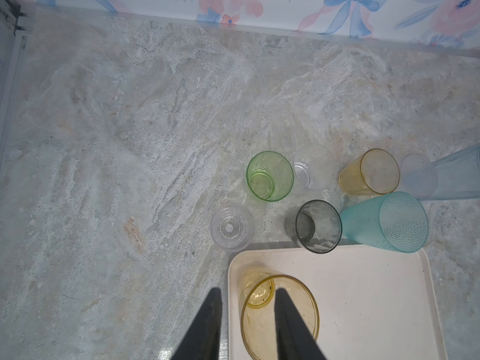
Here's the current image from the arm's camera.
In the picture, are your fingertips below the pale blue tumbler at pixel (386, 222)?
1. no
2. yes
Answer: 2.
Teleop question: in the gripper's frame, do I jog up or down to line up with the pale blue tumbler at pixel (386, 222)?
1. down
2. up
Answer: 1.
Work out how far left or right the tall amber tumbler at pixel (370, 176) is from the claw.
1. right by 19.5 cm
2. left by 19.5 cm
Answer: 1.
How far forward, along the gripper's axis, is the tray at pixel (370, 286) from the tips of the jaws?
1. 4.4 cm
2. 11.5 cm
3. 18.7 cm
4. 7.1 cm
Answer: 3.
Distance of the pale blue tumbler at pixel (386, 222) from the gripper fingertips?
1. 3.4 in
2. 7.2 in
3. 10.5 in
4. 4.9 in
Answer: 3.
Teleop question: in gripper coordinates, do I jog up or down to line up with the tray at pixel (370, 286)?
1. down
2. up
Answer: 1.
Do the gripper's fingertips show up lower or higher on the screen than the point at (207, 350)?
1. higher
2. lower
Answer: 1.
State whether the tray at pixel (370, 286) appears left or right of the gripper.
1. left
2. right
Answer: 2.
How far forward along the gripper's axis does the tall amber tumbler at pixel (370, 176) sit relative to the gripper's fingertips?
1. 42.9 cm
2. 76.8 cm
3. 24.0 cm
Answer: 3.
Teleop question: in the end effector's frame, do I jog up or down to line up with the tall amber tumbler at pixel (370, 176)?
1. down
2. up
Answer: 1.
